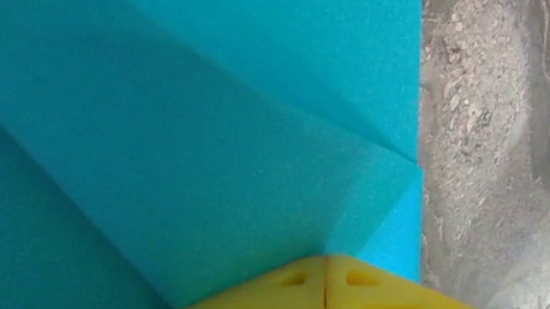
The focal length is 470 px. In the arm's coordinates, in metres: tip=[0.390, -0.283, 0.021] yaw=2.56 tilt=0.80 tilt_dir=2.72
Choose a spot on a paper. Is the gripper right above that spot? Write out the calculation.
Paper: pixel (167, 57)
Spot straight below the gripper: (315, 277)
Error right in the image ≈ -0.027 m
Error up in the image ≈ 0.050 m
Image right, in the arm's axes = (cos(yaw), sin(yaw)) = (cos(2.56), sin(2.56)) = (-0.836, 0.549)
Image up, in the arm's axes = (-sin(yaw), cos(yaw)) = (-0.549, -0.836)
Move = error right · image right + error up · image up = -0.027 · (-0.836, 0.549) + 0.050 · (-0.549, -0.836) = (-0.005, -0.057) m
New position = tip + move = (0.390, -0.283) + (-0.005, -0.057) = (0.385, -0.340) m
Distance to move = √((-0.005)² + (-0.057)²) = 0.057 m
Lined up (within 0.02 m)? 0.057 ≥ 0.02, so no
